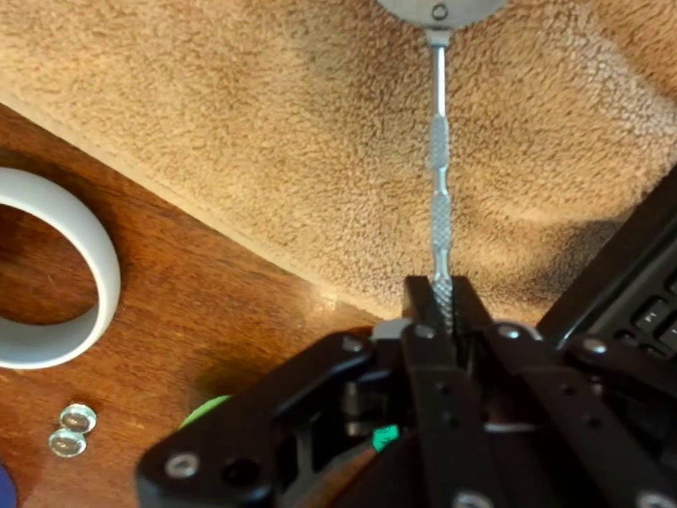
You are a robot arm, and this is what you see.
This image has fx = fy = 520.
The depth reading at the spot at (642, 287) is 204 millimeters.
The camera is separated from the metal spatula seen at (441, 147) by 172 millimeters.
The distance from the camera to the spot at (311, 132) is 215 millimeters.
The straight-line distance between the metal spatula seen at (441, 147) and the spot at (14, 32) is 165 millimeters.
